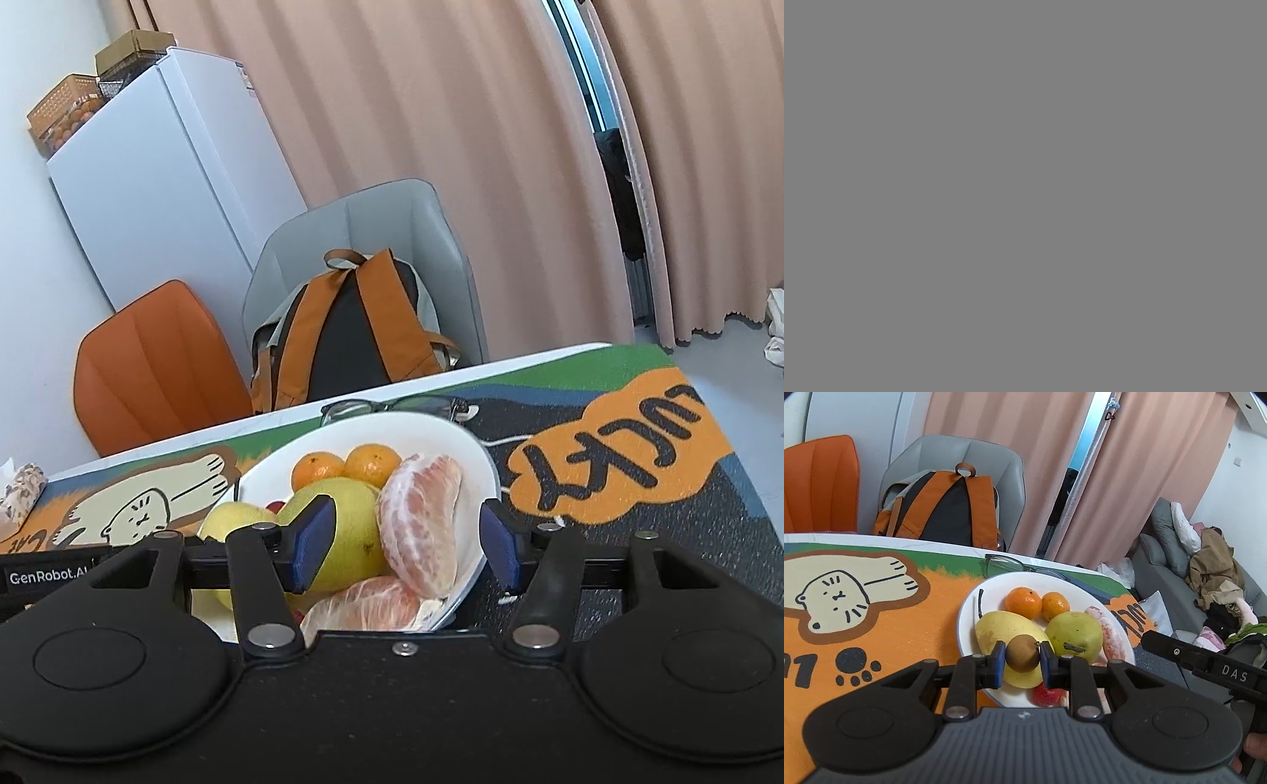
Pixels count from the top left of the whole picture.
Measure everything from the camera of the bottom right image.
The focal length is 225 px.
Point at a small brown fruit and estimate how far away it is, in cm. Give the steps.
Pixel: (1022, 653)
Opposite edges: (1022, 634), (1022, 673)
Apparent size = 673 - 634 = 39 px
Actual size ≈ 2.6 cm
Distance = focal length · actual size / apparent size = 225 · 2.6 / 39 = 15.0 cm
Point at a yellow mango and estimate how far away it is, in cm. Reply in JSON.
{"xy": [994, 629], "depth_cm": 18.8}
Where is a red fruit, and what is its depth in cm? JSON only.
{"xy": [1045, 695], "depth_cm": 19.1}
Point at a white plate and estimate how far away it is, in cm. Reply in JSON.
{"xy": [964, 615], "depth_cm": 21.4}
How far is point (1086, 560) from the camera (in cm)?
186.8
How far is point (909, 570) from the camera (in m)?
0.292
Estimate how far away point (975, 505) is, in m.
0.553
